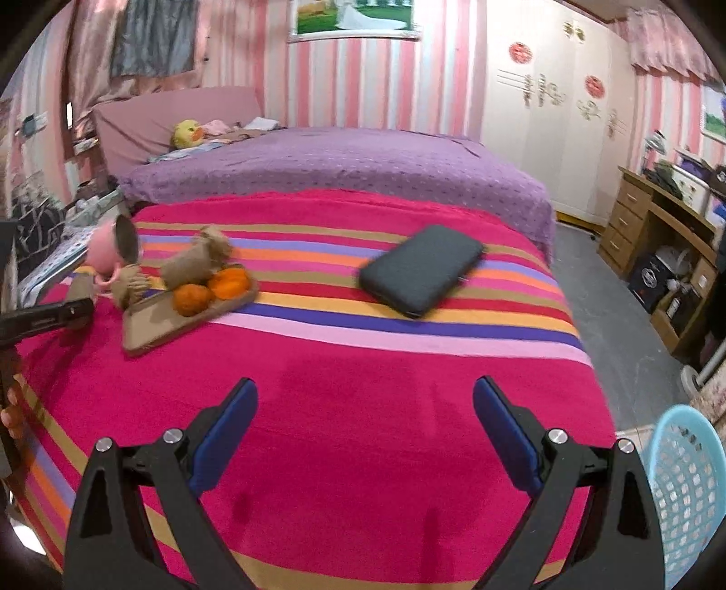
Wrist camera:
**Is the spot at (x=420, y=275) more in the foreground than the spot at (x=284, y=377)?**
no

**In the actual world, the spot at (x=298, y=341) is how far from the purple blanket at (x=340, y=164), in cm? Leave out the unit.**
86.5

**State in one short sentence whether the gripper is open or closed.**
The gripper is open.

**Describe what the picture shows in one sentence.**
A gripper is held over a bright pink striped cloth with a dark rectangular object and a tray of items on it, in a bedroom with a bed, a white wardrobe and a wooden desk.

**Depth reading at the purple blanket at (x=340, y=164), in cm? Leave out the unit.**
91.1

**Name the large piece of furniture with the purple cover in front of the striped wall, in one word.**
Bed

